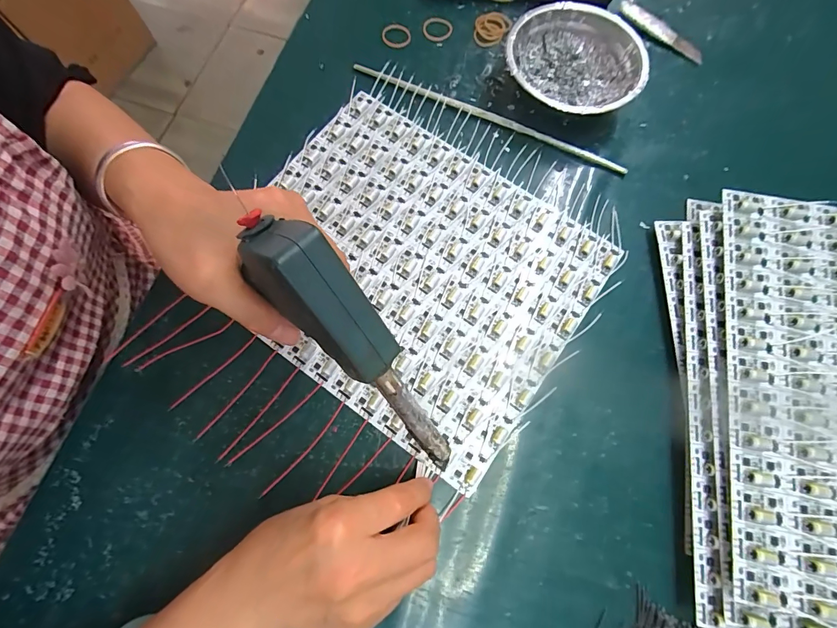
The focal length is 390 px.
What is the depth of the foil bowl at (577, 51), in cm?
37.5
